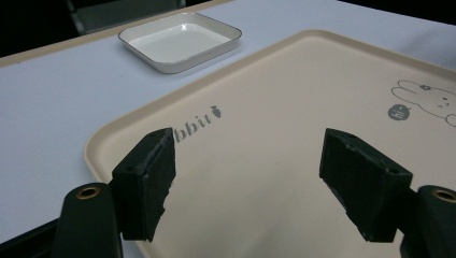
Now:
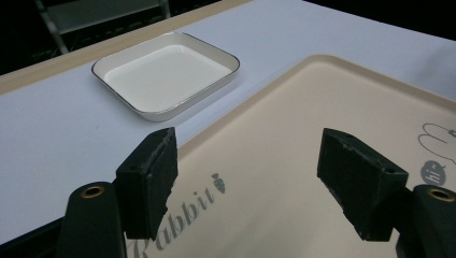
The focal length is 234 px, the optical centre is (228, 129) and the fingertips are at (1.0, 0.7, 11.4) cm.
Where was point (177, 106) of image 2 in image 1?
[187, 60]
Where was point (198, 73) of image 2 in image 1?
[205, 43]
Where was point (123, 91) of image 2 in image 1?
[143, 53]
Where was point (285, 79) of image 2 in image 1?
[280, 46]
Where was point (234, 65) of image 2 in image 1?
[237, 35]
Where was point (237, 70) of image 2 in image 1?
[238, 38]
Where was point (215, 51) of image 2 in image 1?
[222, 26]
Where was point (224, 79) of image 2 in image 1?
[226, 44]
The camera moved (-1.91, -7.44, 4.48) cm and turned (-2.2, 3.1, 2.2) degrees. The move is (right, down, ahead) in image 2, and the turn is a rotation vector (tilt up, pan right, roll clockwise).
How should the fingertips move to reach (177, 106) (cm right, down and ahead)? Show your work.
Match in image 1: (187, 60)
Lens distortion: small
Without the rotation = (187, 60) rotated by (2.2, -3.1, -2.2) degrees = (170, 51)
Shift in y = 51 - 106 = -55 px
Pixels from centre = 51 - 129 = -78 px
Depth = (focal length · move down - pixels from centre · move ahead) / shift = (234 · (-7.44) - (-78) · 4.48) / (-55) = (-1740.96 - (-349.44)) / (-55) = -1391.52 / (-55) = 25.3 cm
Right of the camera = (x - centre x) · depth / focal length = (177 - 228) · 25.3 / 234 = -5.5 cm
Down from the camera = (y - centre y) · depth / focal length = (106 - 129) · 25.3 / 234 = -2.5 cm
From the fingertips = (right, down, depth) - fingertips = (-5.5, -2.5, 25.3) - (1.0, 0.7, 11.4) = (-6.5, -3.2, 13.9) cm
Is that point where the fingertips would close? no
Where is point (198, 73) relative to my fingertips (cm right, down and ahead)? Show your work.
Match in image 1: (205, 43)
Lens distortion: small
Without the rotation = (205, 43) rotated by (2.2, -3.1, -2.2) degrees = (188, 33)
Shift in y = 33 - 73 = -40 px
Pixels from centre = 33 - 129 = -96 px
Depth = (focal length · move down - pixels from centre · move ahead) / shift = (234 · (-7.44) - (-96) · 4.48) / (-40) = (-1740.96 - (-430.08)) / (-40) = -1310.88 / (-40) = 32.8 cm
Right of the camera = (x - centre x) · depth / focal length = (198 - 228) · 32.8 / 234 = -4.2 cm
Down from the camera = (y - centre y) · depth / focal length = (73 - 129) · 32.8 / 234 = -7.8 cm
From the fingertips = (right, down, depth) - fingertips = (-4.2, -7.8, 32.8) - (1.0, 0.7, 11.4) = (-5.2, -8.5, 21.4) cm
Is that point where the fingertips would close? no
